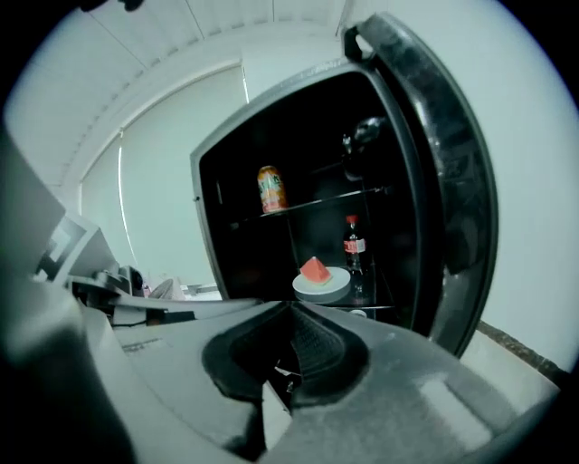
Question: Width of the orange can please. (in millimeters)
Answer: 54 mm

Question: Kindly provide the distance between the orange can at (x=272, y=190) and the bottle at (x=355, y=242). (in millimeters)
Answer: 229 mm

